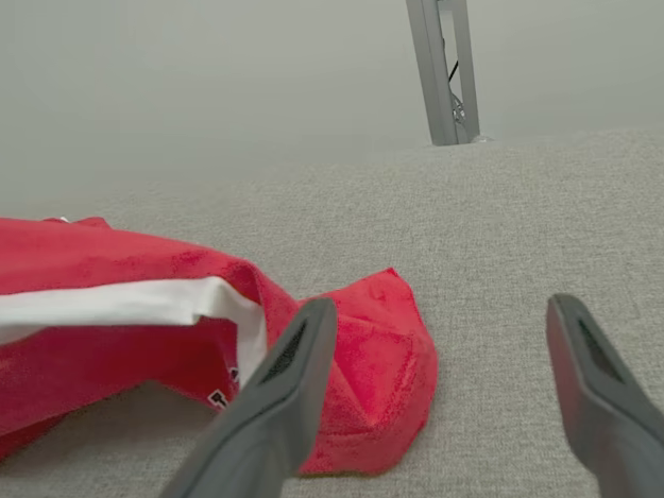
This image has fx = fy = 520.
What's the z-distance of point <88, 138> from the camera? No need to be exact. roughly 32 inches
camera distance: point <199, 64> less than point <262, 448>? no
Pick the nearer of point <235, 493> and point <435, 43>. point <235, 493>
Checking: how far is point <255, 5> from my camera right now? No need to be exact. roughly 26 inches
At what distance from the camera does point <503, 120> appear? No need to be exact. roughly 26 inches
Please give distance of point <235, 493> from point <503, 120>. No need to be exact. roughly 27 inches
